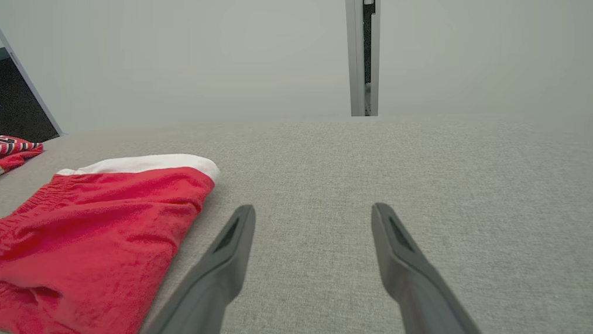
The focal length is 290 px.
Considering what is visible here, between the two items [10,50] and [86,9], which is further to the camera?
[10,50]

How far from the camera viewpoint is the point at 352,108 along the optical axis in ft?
2.269

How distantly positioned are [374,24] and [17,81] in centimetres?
158.8

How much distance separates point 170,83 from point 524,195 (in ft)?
2.567

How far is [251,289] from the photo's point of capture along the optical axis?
0.194 metres

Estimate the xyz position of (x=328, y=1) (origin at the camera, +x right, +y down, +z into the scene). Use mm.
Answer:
(64, -335, 580)

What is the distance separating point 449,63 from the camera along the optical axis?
0.591 meters

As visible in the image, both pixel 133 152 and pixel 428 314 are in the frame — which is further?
pixel 133 152

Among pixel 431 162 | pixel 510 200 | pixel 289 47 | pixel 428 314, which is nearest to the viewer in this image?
pixel 428 314

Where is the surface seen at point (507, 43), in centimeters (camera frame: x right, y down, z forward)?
(41.4, -24.3, 54.2)

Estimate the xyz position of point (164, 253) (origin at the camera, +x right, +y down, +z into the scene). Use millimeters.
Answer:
(-91, 59, 203)

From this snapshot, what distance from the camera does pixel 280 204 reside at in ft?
0.851

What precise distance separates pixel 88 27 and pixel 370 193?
0.846m

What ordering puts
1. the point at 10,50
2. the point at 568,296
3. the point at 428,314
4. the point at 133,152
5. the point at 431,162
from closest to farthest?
1. the point at 428,314
2. the point at 568,296
3. the point at 431,162
4. the point at 133,152
5. the point at 10,50

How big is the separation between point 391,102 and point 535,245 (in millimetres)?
522

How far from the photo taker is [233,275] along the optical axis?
8.2 cm

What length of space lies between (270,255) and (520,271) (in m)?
0.165

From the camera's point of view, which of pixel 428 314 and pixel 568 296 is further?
pixel 568 296

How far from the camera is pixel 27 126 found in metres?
1.360

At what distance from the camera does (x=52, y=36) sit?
76.9 cm

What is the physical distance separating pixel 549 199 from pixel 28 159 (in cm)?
67.6

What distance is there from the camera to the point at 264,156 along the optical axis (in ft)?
1.110

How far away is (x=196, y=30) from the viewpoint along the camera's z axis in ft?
2.211
